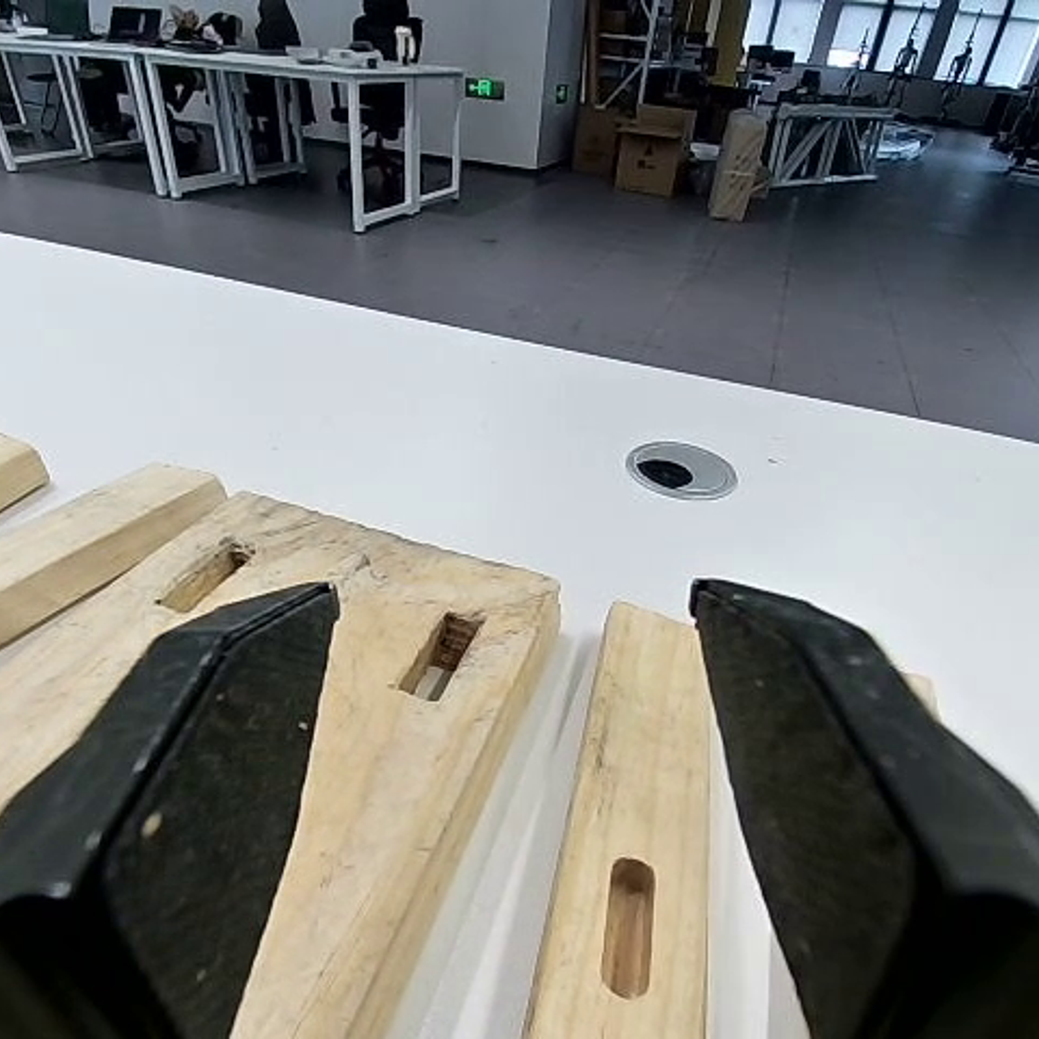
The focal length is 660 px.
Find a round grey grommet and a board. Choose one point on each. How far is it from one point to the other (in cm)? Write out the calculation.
Round grey grommet: at (678, 470), depth ≈ 35.4 cm
Board: at (624, 947), depth ≈ 15.3 cm
Gap across the image ≈ 15.1 cm
Depth gap = 35.4 − 15.3 = 20.1 cm
Straight-line distance = √(gap across the image² + depth gap²) = √(15.1² + 20.1²) = 25.1 cm
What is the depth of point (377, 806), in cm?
16.1
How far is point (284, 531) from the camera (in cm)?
24.8
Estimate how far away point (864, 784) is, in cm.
5.8
